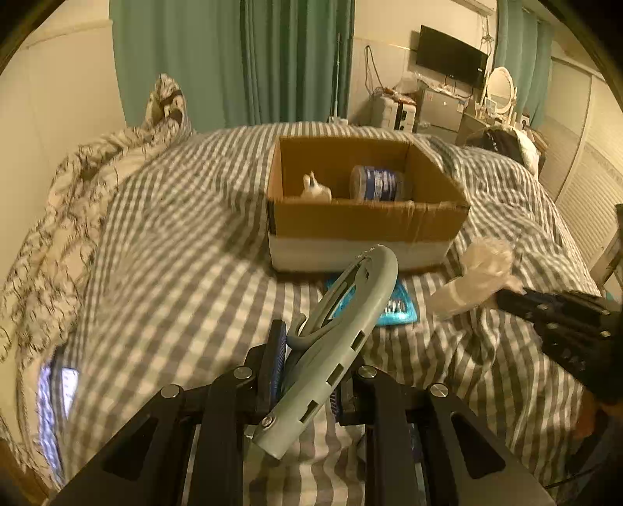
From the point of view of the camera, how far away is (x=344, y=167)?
0.357 metres

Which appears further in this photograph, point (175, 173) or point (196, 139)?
point (196, 139)

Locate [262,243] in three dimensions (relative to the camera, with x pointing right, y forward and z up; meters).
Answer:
(-0.049, 0.295, 0.029)

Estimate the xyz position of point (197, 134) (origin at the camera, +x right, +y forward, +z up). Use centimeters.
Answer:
(-31.6, 59.6, 40.0)

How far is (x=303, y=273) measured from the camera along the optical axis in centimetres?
26.8

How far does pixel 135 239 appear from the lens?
10.07 inches

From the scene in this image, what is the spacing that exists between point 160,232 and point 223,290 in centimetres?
14.8

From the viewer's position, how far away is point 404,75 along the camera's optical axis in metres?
1.471

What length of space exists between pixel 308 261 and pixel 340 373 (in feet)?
0.596

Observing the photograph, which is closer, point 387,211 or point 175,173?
point 387,211

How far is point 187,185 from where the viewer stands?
361mm

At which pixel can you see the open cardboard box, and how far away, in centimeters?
(366,222), 21.1 centimeters

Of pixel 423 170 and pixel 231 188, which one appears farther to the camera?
pixel 231 188

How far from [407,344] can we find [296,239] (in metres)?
0.156

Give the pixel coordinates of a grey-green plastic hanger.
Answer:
(343, 331)

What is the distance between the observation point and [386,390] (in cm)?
6.8

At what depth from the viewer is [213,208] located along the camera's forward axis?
0.344 m

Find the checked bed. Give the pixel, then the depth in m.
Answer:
(175,273), 0.192 m

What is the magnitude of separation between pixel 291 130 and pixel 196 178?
29.5 centimetres

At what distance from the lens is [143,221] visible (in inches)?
11.06
